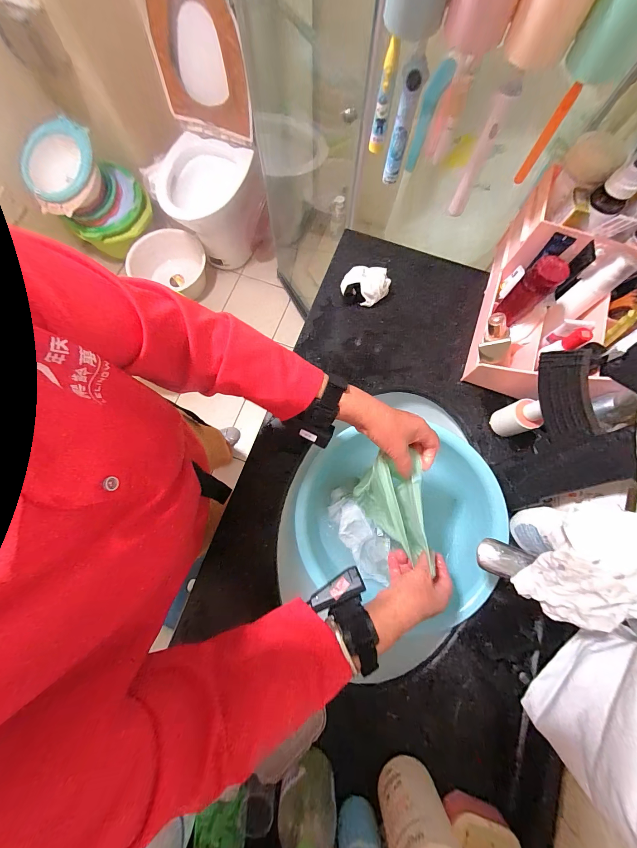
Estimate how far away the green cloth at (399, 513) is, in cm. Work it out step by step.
Opposite edges: (415, 451), (431, 576)
Physical span ≈ 19.6 cm
Span in the image = √((431 − 415)² + (576 − 451)²) = 126 px
Focal length ≈ 290 px
Distance = focal length × physical span ÷ span in the image = 290 × 19.6 ÷ 126 = 45.1 cm
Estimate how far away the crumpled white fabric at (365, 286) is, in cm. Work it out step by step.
Opposite edges: (340, 286), (390, 286)
Physical span ≈ 10.2 cm
Span in the image = 390 − 340 = 50 px
Distance = focal length × physical span ÷ span in the image = 290 × 10.2 ÷ 50 = 59.2 cm
